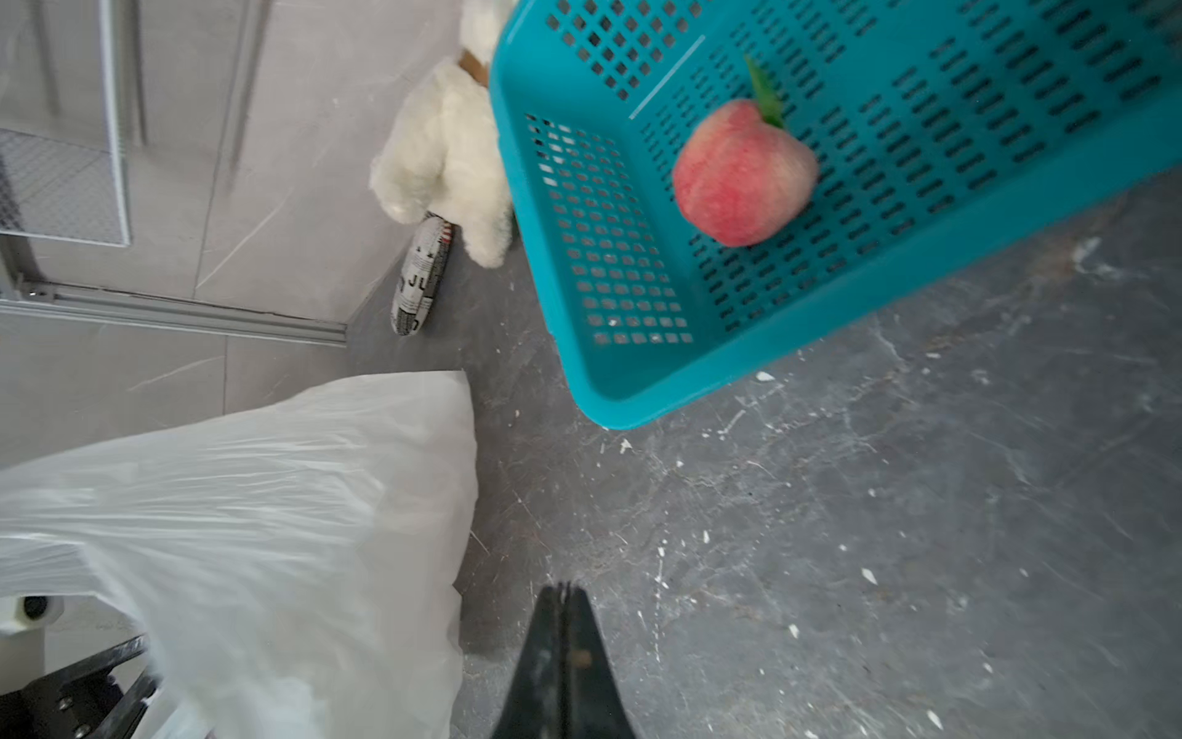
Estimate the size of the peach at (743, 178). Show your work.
Real span ≈ 6.4 cm
Opposite edges: (693, 135), (790, 220)
Span in the image = sqrt((790 - 693)^2 + (220 - 135)^2) = 129 px
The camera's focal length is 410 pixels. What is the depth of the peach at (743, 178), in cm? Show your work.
Depth = focal length * real span / span in the image = 410 * 6.4 / 129 = 20.3 cm
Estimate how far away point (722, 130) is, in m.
0.20
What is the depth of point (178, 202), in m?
0.51
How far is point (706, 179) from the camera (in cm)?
21.1
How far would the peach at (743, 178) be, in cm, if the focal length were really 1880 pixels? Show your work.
Depth = focal length * real span / span in the image = 1880 * 6.4 / 129 = 93.3 cm
